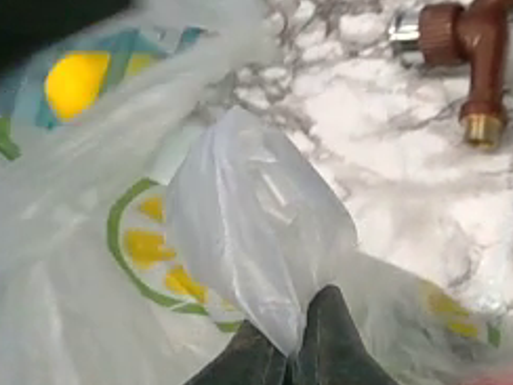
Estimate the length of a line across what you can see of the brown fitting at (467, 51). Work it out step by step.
True span ≈ 5.0 cm
Edges: (420, 42), (504, 59)
Apparent span = √((504 − 420)² + (59 − 42)²) = 86 px
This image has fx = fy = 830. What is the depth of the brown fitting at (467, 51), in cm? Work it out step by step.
Distance = focal length × true span / apparent span = 830 × 5.0 / 86 = 48.3 cm
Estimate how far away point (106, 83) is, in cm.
56.4
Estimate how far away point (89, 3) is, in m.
0.20
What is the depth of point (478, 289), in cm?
45.6
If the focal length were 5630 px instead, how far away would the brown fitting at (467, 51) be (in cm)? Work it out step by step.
Distance = focal length × true span / apparent span = 5630 × 5.0 / 86 = 327.3 cm
